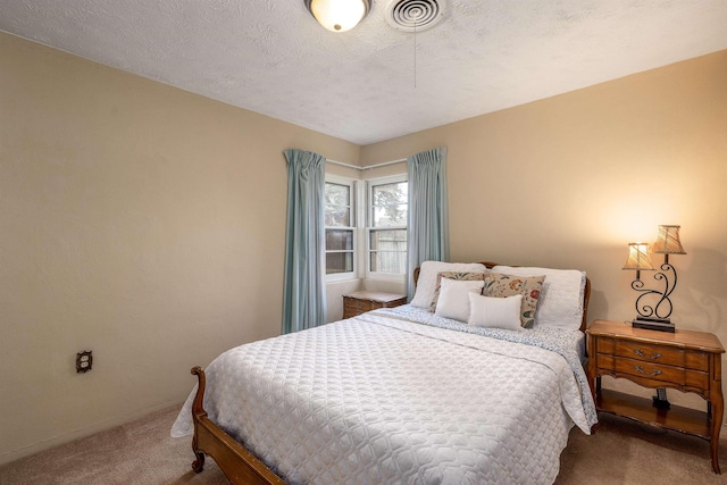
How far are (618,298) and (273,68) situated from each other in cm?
305

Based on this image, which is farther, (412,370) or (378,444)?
(412,370)

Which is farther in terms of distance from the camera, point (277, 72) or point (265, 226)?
point (265, 226)

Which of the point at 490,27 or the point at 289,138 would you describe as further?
the point at 289,138

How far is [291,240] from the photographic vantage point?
3.35 metres

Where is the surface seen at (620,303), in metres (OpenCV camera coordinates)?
(1.94, 0.46, 2.48)

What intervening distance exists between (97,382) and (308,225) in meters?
2.06

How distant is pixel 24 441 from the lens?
1.96 m

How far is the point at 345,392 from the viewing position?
1392 mm

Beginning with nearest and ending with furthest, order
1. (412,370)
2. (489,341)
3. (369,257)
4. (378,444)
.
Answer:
(378,444) < (412,370) < (489,341) < (369,257)

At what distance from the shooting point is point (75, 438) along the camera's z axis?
2.13 m

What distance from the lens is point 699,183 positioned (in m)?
2.22

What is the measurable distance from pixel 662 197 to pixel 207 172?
3490 mm

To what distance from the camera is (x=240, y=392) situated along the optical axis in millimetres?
1624

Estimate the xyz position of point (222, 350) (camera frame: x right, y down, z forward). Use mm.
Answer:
(-1246, 951, 2896)

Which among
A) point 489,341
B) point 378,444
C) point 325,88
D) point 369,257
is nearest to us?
point 378,444

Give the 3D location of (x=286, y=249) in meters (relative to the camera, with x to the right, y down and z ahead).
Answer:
(-0.78, 0.07, 3.34)

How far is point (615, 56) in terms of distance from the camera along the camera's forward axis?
217 cm

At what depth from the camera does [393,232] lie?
13.2 ft

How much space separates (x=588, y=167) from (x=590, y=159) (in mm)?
62

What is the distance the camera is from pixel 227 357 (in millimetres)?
1827

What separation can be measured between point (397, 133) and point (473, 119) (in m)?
0.85

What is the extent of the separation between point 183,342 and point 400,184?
2754mm
